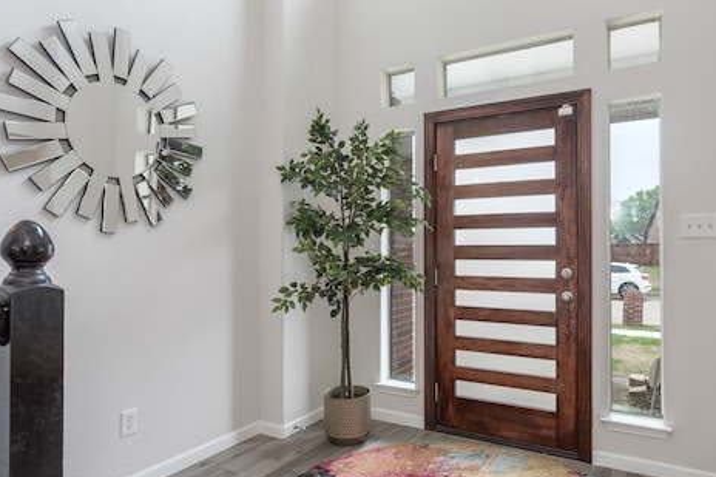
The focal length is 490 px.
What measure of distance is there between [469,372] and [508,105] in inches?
65.7

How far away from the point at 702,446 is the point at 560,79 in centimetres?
207

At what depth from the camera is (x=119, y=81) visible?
8.19 ft

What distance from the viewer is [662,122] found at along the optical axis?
240 centimetres

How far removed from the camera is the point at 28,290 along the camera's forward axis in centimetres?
94

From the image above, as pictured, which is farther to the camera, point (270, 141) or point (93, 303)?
point (270, 141)

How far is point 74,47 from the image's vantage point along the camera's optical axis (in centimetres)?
231

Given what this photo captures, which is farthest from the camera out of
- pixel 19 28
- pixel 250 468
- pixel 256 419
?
pixel 256 419

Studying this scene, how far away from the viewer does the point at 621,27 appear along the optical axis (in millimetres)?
2609

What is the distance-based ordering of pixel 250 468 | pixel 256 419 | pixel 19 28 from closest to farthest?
pixel 19 28 < pixel 250 468 < pixel 256 419

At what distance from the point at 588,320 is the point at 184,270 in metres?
2.25

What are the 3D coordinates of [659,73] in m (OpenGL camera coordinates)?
(1.56, 0.86, -2.40)

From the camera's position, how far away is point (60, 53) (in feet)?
7.40

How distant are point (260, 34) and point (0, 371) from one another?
9.26ft

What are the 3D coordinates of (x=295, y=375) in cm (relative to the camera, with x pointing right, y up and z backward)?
(-40, -90, -323)

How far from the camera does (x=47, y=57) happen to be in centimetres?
222

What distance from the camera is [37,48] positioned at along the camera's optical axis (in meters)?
2.20

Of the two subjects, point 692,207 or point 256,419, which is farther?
point 256,419

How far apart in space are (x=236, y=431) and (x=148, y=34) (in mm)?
2301

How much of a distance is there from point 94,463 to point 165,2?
2.33 metres

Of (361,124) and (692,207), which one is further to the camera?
(361,124)

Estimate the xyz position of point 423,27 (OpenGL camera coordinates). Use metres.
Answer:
(0.44, 1.40, -3.22)

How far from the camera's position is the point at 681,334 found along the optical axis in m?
2.34
